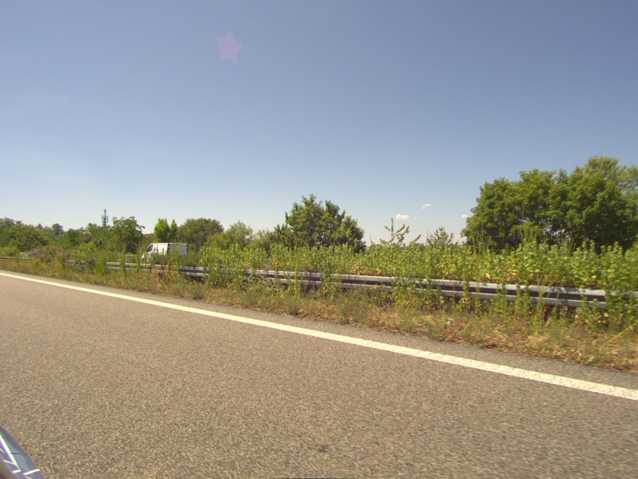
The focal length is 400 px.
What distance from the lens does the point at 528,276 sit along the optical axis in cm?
711

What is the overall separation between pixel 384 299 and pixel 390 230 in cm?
2880

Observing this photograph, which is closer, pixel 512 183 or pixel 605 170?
pixel 512 183

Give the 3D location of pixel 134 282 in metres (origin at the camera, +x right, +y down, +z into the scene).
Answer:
(-6.92, 1.58, 14.84)

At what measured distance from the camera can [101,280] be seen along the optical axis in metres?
15.0

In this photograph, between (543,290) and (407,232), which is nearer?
(543,290)

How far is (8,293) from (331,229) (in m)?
37.2

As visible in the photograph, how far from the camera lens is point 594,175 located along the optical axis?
88.9 feet

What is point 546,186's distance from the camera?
28529 mm

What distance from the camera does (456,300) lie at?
775 cm

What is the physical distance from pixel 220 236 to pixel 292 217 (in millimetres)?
14249

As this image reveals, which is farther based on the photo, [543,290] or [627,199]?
[627,199]

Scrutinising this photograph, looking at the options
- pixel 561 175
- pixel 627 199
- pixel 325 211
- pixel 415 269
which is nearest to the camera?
pixel 415 269

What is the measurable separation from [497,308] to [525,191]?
83.6 ft

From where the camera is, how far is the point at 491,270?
7425 millimetres

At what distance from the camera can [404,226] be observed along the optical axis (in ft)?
118

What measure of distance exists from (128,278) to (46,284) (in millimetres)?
3292

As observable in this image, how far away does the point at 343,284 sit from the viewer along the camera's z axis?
29.8 feet

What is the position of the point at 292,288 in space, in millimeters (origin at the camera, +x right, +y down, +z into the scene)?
(-671, 1225, 10137)

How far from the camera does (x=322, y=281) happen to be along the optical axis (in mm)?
9414

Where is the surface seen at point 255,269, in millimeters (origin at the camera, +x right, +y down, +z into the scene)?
(-1757, 792, 10971)

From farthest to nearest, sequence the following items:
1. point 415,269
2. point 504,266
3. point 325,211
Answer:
point 325,211, point 415,269, point 504,266

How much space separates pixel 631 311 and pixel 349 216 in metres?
40.1
